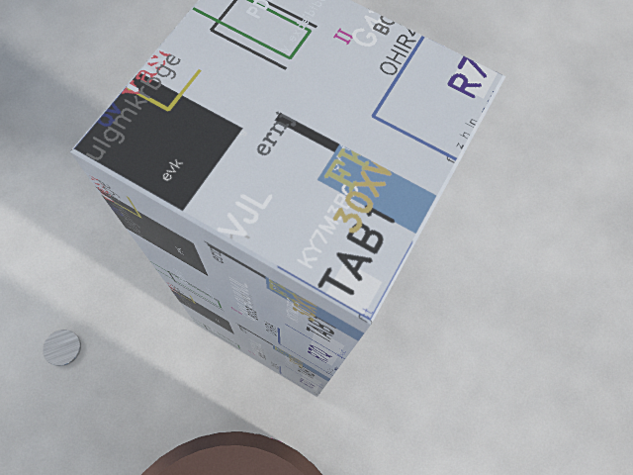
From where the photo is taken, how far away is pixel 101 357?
11.18 inches

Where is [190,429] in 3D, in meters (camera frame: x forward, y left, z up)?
(0.274, 0.062, -0.094)

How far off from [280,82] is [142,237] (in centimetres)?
6.2

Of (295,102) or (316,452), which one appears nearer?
(295,102)

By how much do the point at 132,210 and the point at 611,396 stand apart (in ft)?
0.880

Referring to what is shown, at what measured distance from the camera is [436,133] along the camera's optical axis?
0.407 ft

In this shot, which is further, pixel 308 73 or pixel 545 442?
pixel 545 442

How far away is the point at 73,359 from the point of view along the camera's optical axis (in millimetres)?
281

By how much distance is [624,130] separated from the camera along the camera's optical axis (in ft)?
1.145

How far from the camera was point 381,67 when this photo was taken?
0.129 metres

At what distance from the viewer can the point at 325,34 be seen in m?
0.132

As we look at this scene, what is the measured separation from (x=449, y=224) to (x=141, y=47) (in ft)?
0.717

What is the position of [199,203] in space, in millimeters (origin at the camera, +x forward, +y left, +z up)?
(115, 24, 7)

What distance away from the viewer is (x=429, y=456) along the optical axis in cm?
27.6

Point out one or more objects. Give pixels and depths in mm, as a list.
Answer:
- coin (61, 347): 282 mm

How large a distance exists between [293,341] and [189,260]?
45mm

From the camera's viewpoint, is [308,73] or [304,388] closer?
[308,73]

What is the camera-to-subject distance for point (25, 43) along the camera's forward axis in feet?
1.136
